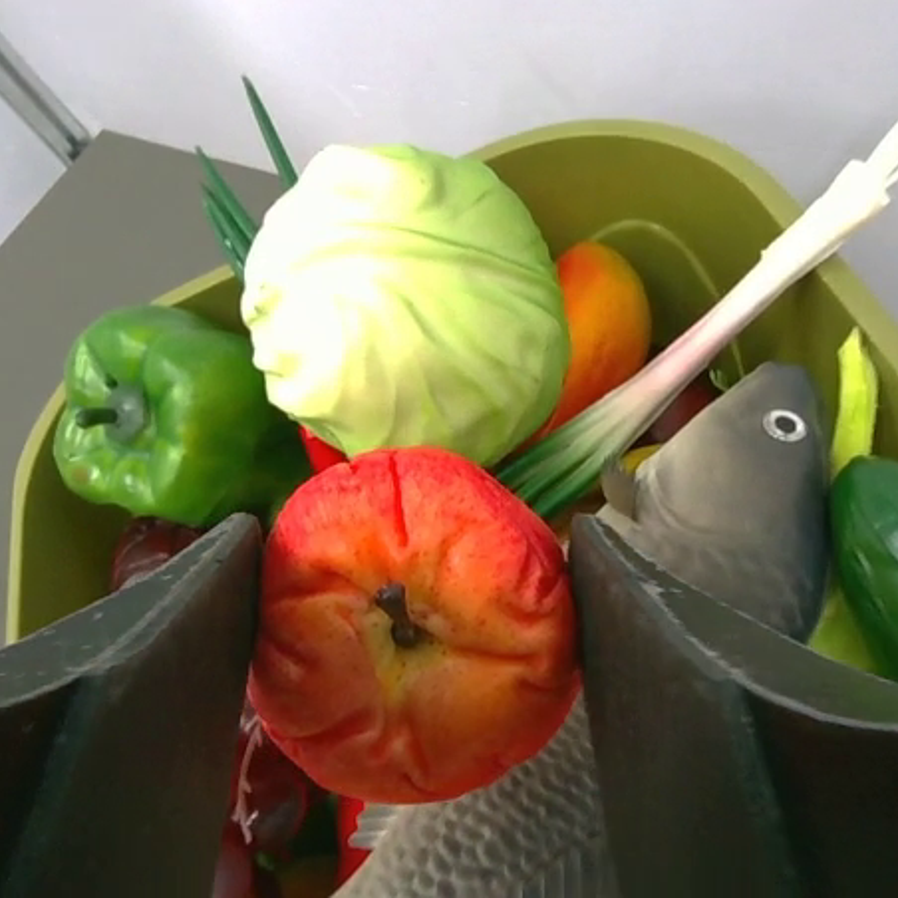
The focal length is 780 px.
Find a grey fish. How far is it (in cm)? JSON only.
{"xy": [726, 505], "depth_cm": 18.0}
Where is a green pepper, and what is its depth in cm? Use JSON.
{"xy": [169, 430], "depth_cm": 24.5}
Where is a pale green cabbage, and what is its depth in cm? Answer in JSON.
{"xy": [404, 312], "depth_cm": 19.1}
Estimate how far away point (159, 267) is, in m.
0.570
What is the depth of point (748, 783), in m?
0.072
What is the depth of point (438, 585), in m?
0.130
